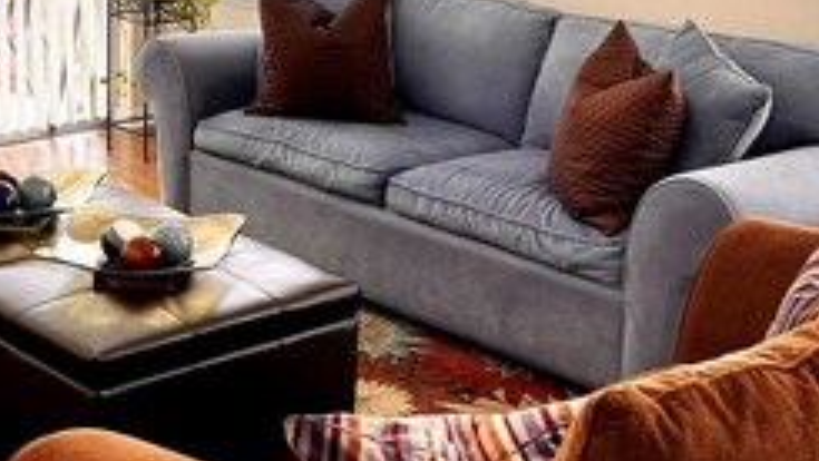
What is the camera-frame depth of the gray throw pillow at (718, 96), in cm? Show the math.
Edge pixels: (688, 21), (720, 166)
True span parallel to the image plane: about 36.6 cm
Span in pixels = sqrt((720 - 688)^2 + (166 - 21)^2) = 148 px
Focal length: about 1540 px
Depth = focal length * true span / span in pixels = 1540 * 36.6 / 148 = 380.8 cm
